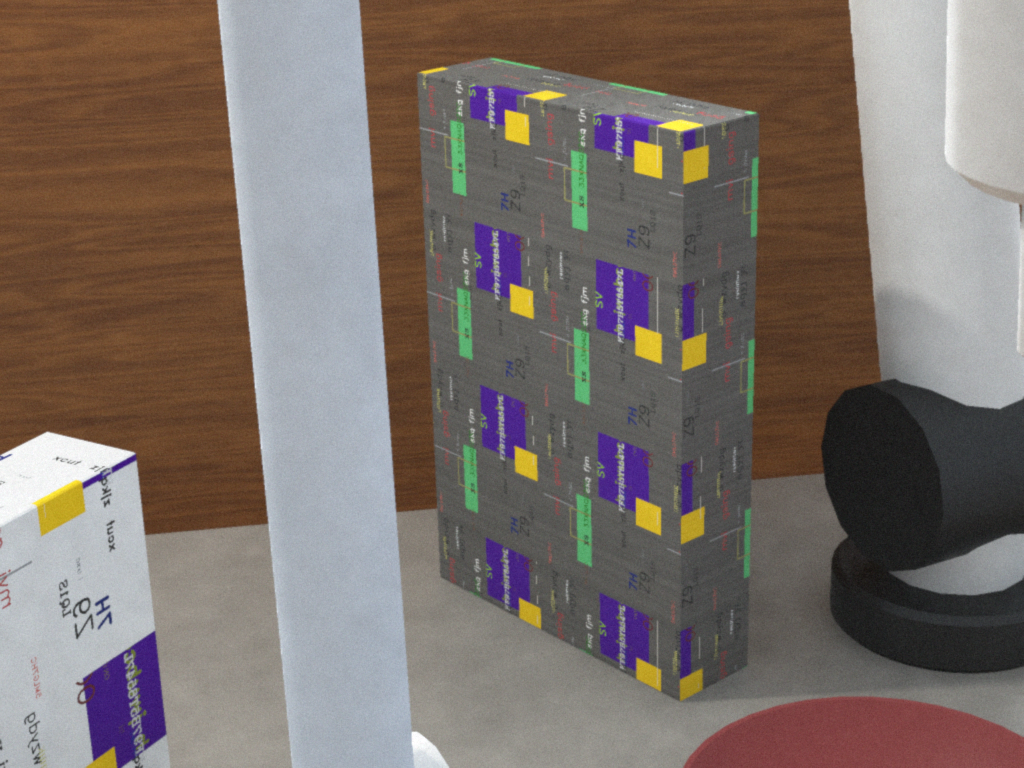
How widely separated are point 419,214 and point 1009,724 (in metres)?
0.506

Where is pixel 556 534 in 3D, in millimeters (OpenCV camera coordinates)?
(25, 84, 1044)

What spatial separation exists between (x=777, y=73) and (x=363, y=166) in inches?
27.51

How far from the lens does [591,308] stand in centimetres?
97.1

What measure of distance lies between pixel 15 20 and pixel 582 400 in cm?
44.4

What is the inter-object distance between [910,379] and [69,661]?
18.20 inches

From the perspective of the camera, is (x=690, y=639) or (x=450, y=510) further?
(x=450, y=510)

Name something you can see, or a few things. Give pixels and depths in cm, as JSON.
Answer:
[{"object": "box", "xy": [594, 360], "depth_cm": 98.0}]

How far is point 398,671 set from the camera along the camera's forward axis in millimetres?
654

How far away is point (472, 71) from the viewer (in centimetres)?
102.7

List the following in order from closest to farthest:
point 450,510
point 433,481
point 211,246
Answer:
1. point 450,510
2. point 211,246
3. point 433,481

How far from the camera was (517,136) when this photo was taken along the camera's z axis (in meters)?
0.979

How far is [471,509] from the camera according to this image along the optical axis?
1.100m

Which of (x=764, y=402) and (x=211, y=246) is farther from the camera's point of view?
(x=764, y=402)

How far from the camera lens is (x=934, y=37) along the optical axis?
0.960m

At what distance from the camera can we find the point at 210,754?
96.7 centimetres

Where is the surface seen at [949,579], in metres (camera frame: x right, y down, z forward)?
(0.240, 0.107, 1.030)

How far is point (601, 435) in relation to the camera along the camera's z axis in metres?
0.992
